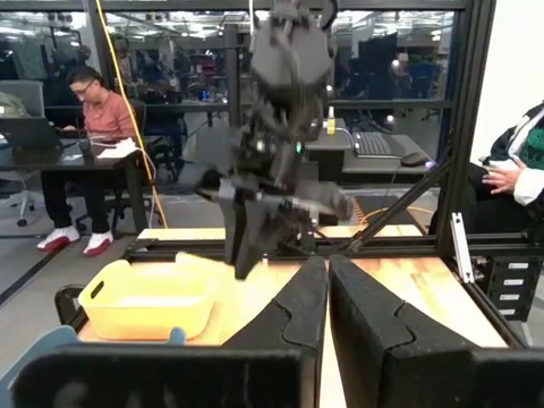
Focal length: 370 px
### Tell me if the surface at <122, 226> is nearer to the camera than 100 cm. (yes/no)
no

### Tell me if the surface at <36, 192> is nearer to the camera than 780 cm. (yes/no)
yes

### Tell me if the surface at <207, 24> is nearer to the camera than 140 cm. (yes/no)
no

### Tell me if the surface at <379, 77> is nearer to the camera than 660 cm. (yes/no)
yes

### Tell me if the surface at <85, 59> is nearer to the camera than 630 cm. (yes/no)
yes

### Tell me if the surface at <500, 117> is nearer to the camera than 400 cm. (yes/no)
yes

